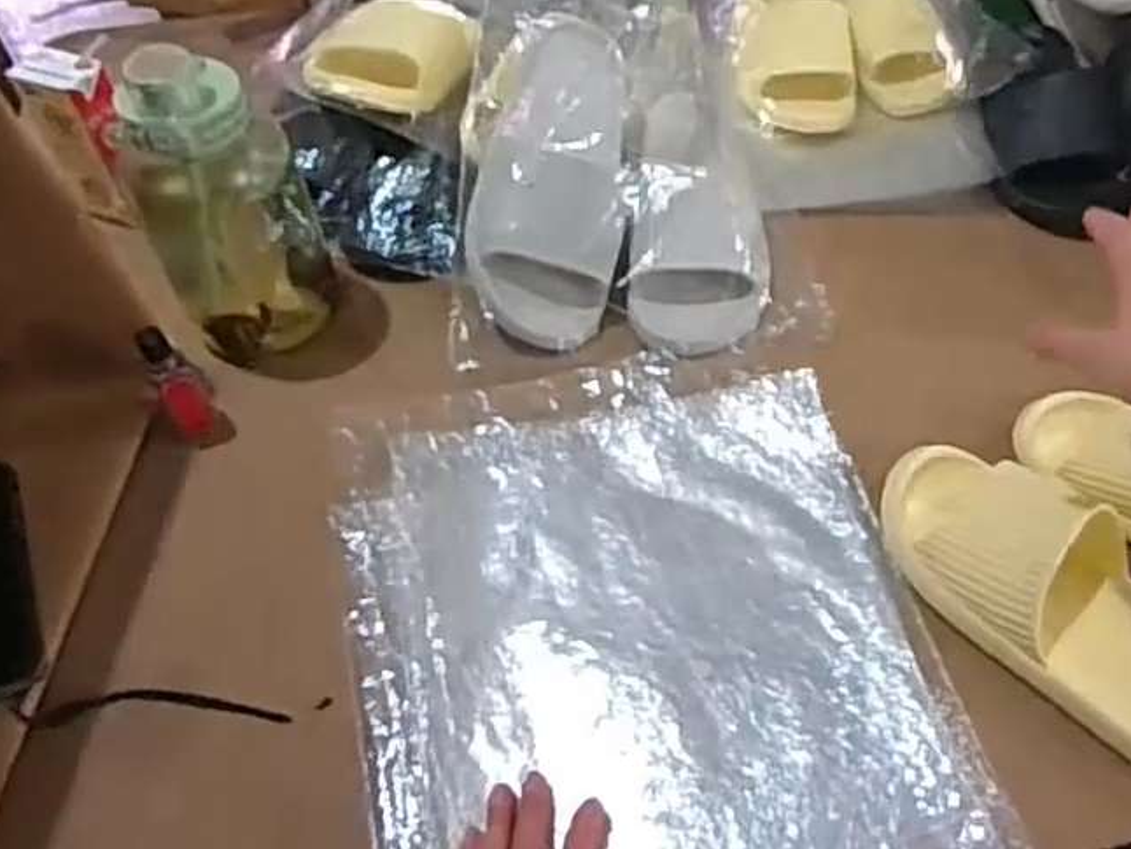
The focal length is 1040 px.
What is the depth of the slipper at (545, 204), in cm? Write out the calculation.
Edge pixels: (586, 22), (518, 342)
Physical size across the view ≈ 25.1 cm
Size in pixels = sqrt((586 - 518)^2 + (342 - 22)^2) = 327 px
Depth = focal length * physical size / size in pixels = 1040 * 25.1 / 327 = 79.8 cm
